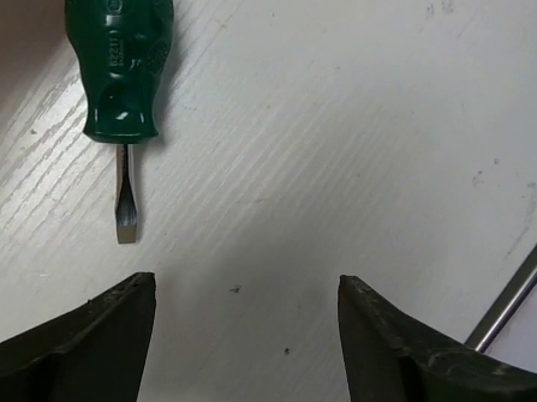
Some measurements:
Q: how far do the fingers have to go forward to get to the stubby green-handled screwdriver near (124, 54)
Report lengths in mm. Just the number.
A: 52
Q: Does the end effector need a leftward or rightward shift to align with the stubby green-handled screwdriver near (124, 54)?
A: left
